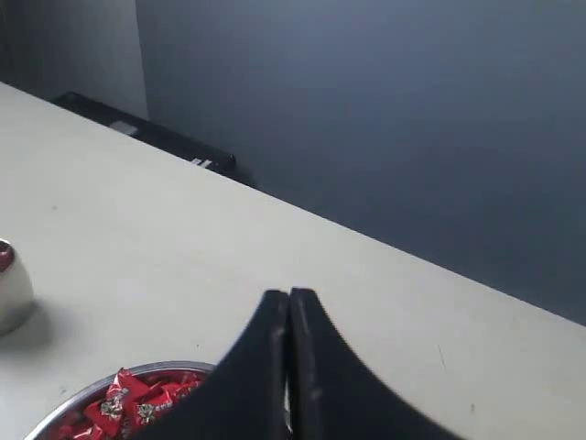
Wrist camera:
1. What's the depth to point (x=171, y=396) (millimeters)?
382 millimeters
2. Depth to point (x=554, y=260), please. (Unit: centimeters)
78.3 centimeters
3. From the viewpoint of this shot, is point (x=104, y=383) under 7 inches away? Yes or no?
no
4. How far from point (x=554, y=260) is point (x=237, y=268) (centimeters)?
56.7 centimeters
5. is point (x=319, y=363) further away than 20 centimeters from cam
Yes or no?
no
